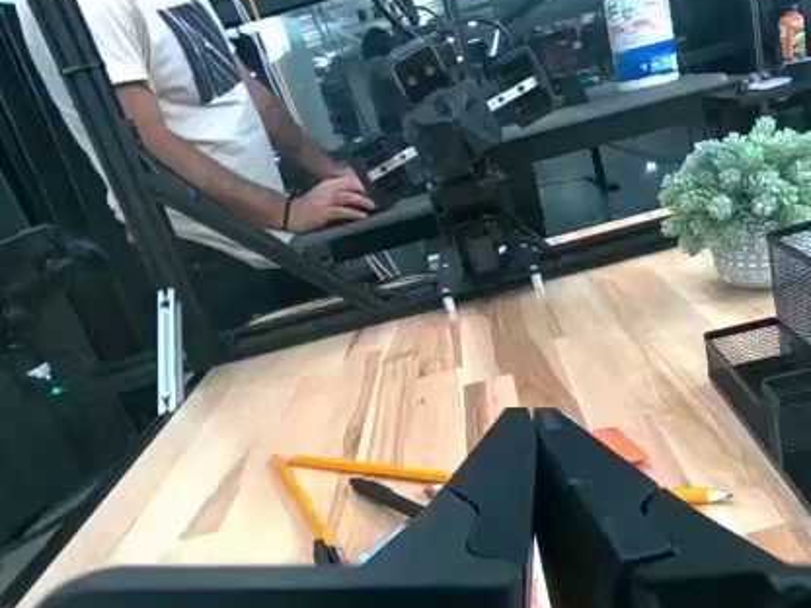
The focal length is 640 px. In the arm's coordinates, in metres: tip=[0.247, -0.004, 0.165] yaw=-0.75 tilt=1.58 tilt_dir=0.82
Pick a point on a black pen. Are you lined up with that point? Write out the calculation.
Black pen: pixel (375, 490)
Spot straight below the gripper: below the picture
Gap right in the picture: about -0.135 m
Gap up in the picture: about 0.272 m
Picture right, in the arm's axes = (cos(yaw), sin(yaw)) = (cos(-0.75), sin(-0.75)) = (0.732, -0.682)
Picture up, in the arm's axes = (-sin(yaw), cos(yaw)) = (0.682, 0.732)
Move = gap right * picture right + gap up * picture up = -0.135 * (0.732, -0.682) + 0.272 * (0.682, 0.732) = (0.087, 0.291) m
Goal = tip + move = (0.247, -0.004) + (0.087, 0.291) = (0.334, 0.287) m
Distance to move = sqrt(0.087^2 + 0.291^2) = 0.304 m
Lined up (within 0.02 m)? 0.304 >= 0.02, so no
